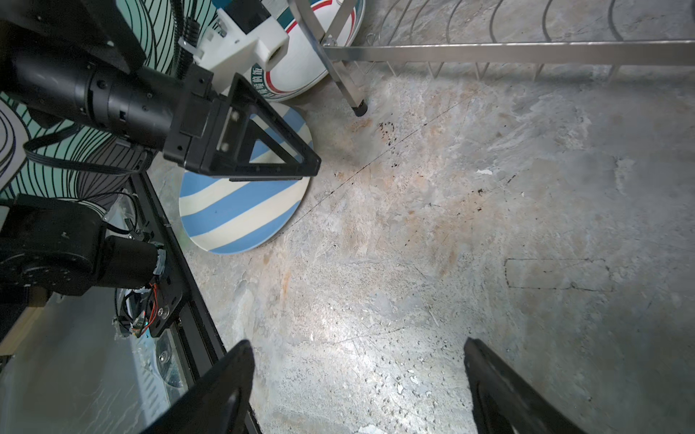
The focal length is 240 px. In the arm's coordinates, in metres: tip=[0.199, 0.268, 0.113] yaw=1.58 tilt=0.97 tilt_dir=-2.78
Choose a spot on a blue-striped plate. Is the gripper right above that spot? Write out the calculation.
Blue-striped plate: at (232, 214)
Going straight down, the gripper lands at: (419, 341)
Error right in the picture ≈ -0.237 m
Error up in the picture ≈ 0.142 m
Picture right, in the arm's axes = (cos(yaw), sin(yaw)) = (cos(1.58), sin(1.58)) = (-0.009, 1.000)
Picture up, in the arm's axes = (-sin(yaw), cos(yaw)) = (-1.000, -0.009)
Move = error right × picture right + error up × picture up = -0.237 × (-0.009, 1.000) + 0.142 × (-1.000, -0.009) = (-0.140, -0.238) m
Goal = tip + move = (0.199, 0.268) + (-0.140, -0.238) = (0.059, 0.030) m
Length of the move = √((-0.140)² + (-0.238)²) = 0.276 m
Lined up (within 0.02 m)? 0.276 ≥ 0.02, so no
